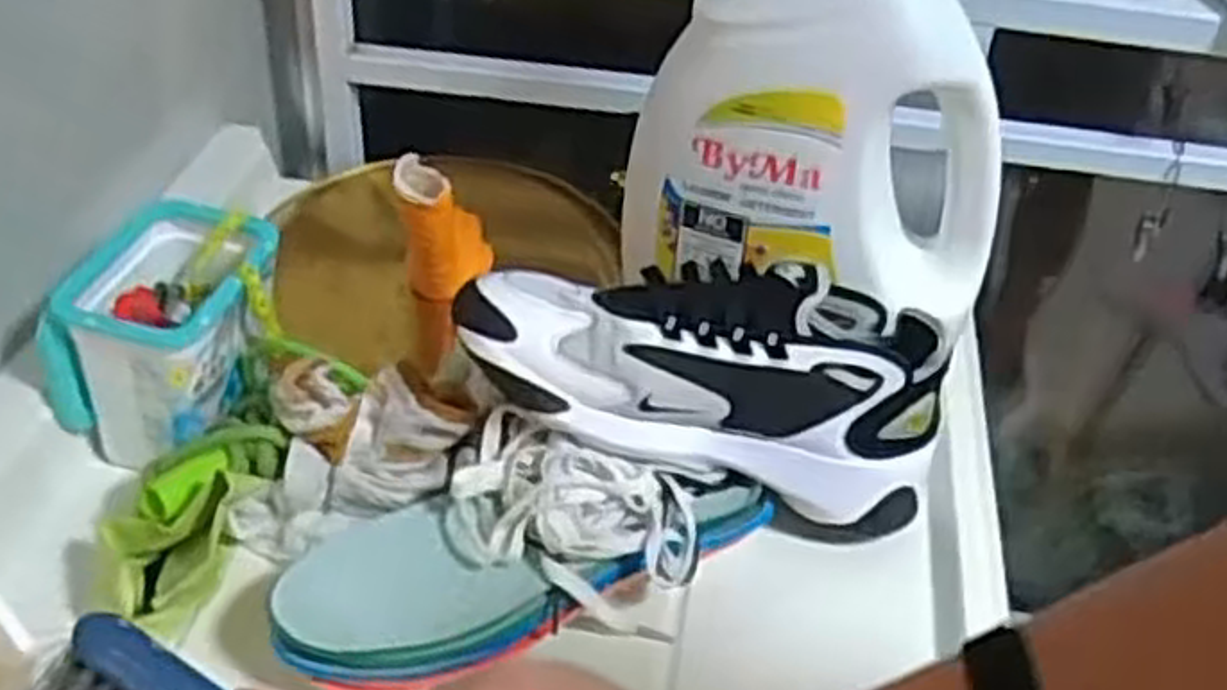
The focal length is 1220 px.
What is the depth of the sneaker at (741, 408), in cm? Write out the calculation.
Opposite edges: (456, 295), (926, 477)
Actual span across the line of sight ≈ 29.6 cm
Apparent span = √((926 - 456)² + (477 - 295)²) = 504 px
Depth = focal length · actual span / apparent span = 1220 · 29.6 / 504 = 71.7 cm
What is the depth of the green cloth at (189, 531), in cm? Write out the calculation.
Opposite edges: (250, 421), (137, 625)
Actual span across the line of sight ≈ 12.6 cm
Apparent span = √((250 - 137)² + (625 - 421)²) = 233 px
Depth = focal length · actual span / apparent span = 1220 · 12.6 / 233 = 66.0 cm
